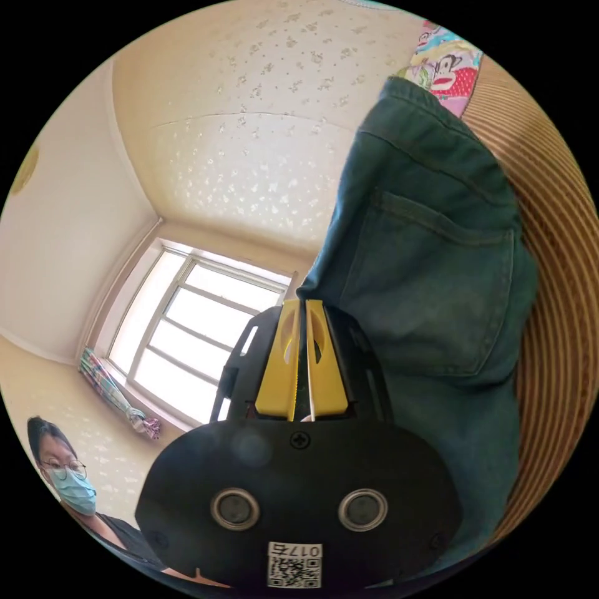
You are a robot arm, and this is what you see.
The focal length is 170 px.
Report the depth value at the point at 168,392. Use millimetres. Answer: About 1361 mm from the camera.
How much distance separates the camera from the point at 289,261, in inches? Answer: Roughly 71 in.
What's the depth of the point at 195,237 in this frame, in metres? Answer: The point at 195,237 sits about 1.79 m away.
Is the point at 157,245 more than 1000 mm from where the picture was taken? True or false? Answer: true
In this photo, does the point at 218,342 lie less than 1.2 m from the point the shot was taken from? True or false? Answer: false
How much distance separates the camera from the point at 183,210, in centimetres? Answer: 158 cm from the camera.
